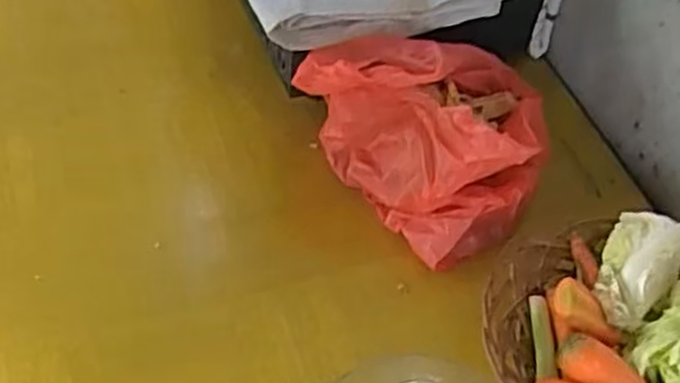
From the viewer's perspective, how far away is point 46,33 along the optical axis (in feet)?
2.671

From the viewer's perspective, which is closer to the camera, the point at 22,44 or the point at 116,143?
the point at 116,143

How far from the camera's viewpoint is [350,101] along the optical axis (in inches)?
25.34

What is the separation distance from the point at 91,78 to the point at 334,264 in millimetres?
307

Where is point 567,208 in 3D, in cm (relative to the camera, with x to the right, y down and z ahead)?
(20.1, 1.5, 70.8)

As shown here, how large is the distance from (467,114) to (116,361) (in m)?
0.329

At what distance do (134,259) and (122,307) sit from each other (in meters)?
0.043

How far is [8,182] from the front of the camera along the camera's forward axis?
67.2 cm

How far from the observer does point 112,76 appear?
2.512 feet

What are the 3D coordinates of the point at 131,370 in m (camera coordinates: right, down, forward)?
(-0.158, 0.136, 0.602)

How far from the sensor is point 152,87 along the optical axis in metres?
0.768

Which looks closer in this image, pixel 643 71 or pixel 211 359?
pixel 211 359

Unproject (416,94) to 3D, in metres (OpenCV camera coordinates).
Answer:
(0.061, -0.078, 0.637)

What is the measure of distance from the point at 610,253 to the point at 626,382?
10.6 centimetres

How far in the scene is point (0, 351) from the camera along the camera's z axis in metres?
0.593

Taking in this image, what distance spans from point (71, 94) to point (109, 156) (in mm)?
90

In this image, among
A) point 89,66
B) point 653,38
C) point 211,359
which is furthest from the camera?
point 89,66

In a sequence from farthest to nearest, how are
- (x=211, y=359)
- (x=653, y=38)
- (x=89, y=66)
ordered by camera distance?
(x=89, y=66)
(x=653, y=38)
(x=211, y=359)

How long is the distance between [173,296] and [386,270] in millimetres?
176

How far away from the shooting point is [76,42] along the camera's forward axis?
80.1 cm

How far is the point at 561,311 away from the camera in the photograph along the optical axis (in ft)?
1.962

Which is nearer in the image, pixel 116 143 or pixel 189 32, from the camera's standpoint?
pixel 116 143

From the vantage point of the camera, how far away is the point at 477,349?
0.592 m
